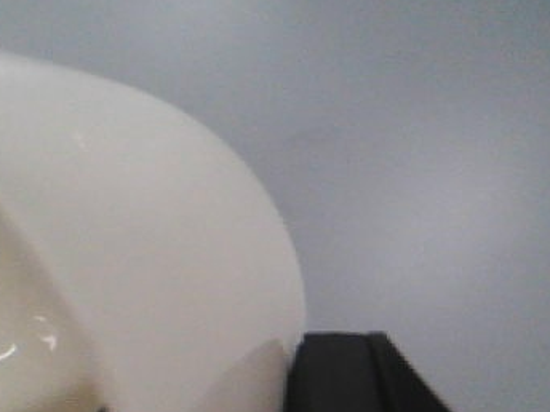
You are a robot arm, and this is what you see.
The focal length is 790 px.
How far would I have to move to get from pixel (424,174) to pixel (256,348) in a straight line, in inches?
About 49.2 in.

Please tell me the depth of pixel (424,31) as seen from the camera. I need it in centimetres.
Its depth is about 155.3 cm.

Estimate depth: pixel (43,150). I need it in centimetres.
16.1 cm from the camera.

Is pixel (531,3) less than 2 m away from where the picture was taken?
Yes

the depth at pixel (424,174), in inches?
Pixel (424,174) sits about 52.5 in away.

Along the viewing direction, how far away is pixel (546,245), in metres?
1.225 m.

